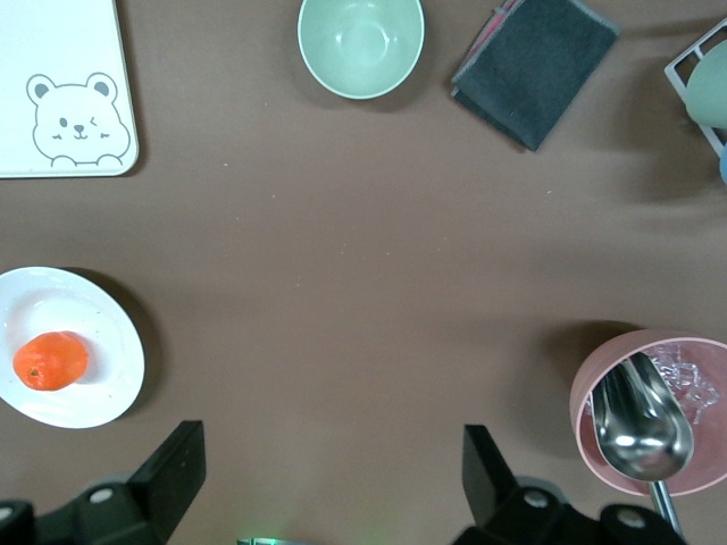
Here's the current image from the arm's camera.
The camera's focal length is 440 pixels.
The Euclidean distance from the metal spoon at (x=641, y=426) to pixel (x=46, y=278) measures twenty-nine inches.
The distance separating pixel (x=69, y=68) and pixel (x=160, y=474) is roughly twenty-one inches.
As the crow flies, pixel (x=503, y=477) to pixel (x=226, y=304) is nineteen inches.
Of the two, pixel (x=160, y=474) and pixel (x=226, y=304), the one nearest the camera is pixel (x=160, y=474).
Of pixel (x=46, y=278) and pixel (x=503, y=477), the one nearer the lens is pixel (x=503, y=477).
The distance between the lens and the metal spoon at (x=641, y=426) is nineteen inches.
